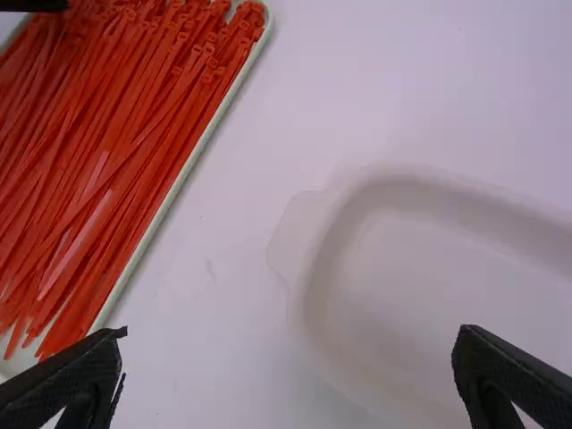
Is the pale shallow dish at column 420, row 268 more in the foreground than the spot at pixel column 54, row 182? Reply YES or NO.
YES
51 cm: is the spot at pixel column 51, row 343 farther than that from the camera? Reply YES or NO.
NO
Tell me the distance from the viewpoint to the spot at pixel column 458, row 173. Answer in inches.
~10.2 in
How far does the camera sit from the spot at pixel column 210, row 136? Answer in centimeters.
~29.6 cm
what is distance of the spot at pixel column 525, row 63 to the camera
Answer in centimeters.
~28.2 cm
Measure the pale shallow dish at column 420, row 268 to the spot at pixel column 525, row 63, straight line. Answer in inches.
~7.7 in
